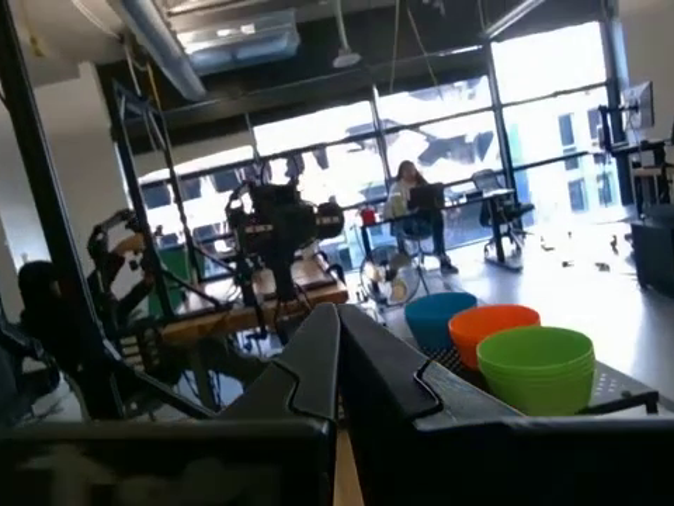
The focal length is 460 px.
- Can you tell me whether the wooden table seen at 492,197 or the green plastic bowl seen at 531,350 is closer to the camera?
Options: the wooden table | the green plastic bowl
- the green plastic bowl
